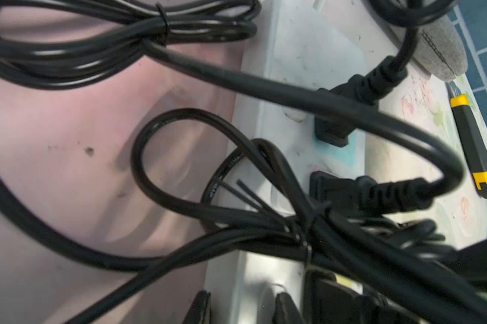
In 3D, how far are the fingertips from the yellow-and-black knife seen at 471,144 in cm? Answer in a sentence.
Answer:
The fingertips are 39.5 cm from the yellow-and-black knife seen at 471,144.
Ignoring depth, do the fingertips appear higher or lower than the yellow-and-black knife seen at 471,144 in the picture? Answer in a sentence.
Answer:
The fingertips are lower in the picture.
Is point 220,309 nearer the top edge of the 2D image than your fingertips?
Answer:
No.
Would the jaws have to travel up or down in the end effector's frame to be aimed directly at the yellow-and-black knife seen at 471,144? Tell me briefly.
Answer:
Move down.
